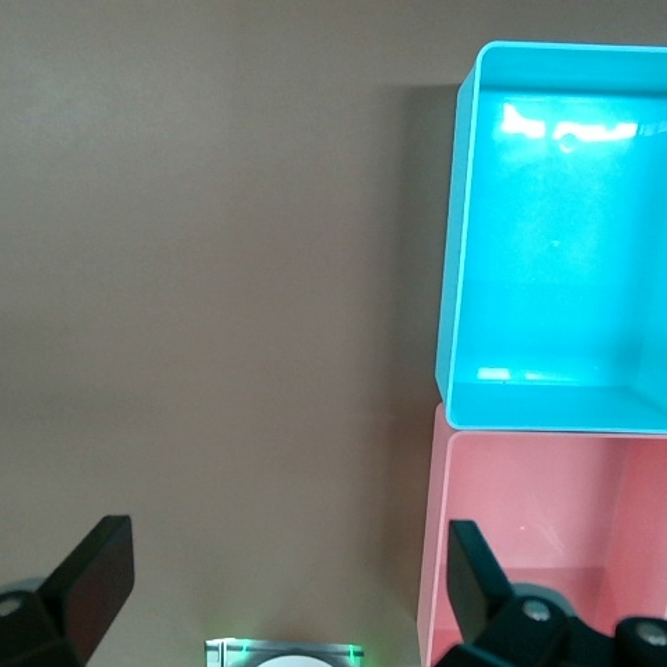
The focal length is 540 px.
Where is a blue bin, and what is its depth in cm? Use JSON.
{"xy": [609, 163], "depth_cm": 52.2}
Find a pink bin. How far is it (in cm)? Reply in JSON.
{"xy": [581, 514], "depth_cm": 61.6}
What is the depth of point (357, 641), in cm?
66.4
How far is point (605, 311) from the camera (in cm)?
56.1
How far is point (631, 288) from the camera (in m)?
0.55
